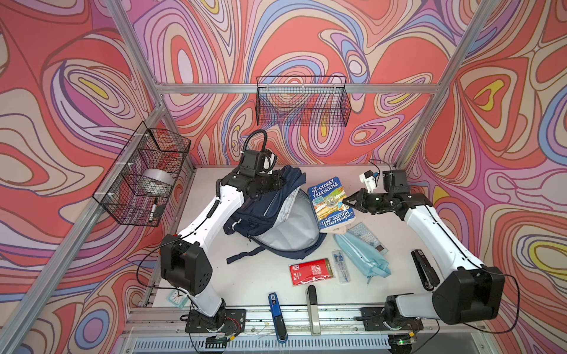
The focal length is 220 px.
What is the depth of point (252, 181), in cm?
61.2
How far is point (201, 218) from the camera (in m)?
0.497
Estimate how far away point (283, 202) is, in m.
0.765
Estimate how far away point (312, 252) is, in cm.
87.2
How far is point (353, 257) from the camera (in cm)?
87.2
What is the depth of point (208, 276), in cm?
50.1
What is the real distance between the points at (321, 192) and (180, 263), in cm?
56.1
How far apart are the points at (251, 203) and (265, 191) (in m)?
0.213
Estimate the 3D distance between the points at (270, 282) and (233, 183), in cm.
45.8
